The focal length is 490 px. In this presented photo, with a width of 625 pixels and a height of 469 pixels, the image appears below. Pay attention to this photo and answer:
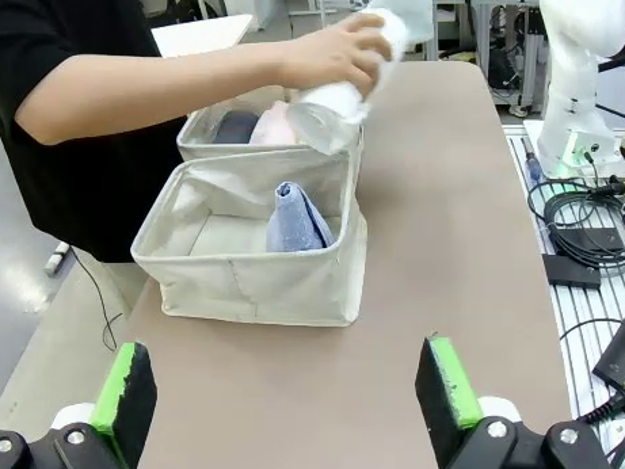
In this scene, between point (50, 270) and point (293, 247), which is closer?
point (293, 247)

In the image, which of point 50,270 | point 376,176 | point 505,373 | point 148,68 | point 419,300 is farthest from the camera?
point 50,270

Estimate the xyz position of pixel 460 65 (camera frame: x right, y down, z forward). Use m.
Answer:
(0.372, -0.414, 1.136)

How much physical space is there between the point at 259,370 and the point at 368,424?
0.500 ft

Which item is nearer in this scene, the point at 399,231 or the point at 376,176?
the point at 399,231

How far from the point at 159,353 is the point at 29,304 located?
66.70 inches

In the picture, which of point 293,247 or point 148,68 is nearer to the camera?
point 148,68

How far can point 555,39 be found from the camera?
905mm

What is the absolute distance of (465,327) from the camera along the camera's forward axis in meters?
0.60

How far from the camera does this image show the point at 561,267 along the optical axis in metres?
0.81

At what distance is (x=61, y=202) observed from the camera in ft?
2.38

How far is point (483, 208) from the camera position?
76.1 cm

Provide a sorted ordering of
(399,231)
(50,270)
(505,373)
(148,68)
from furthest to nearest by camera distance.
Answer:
(50,270)
(399,231)
(505,373)
(148,68)

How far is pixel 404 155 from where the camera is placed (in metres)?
0.88

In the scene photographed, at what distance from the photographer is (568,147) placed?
999 millimetres

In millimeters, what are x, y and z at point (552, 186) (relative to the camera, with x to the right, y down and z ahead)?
(531, -102, 995)

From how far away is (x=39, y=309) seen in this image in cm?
191.1

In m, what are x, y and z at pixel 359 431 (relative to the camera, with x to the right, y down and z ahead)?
(0.056, 0.221, 0.522)

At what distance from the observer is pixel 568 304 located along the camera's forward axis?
77.0cm

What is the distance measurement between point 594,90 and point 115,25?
3.146 ft

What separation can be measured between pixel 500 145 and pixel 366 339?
492 millimetres

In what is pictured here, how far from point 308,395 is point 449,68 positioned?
889mm

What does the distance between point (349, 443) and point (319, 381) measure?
0.09m
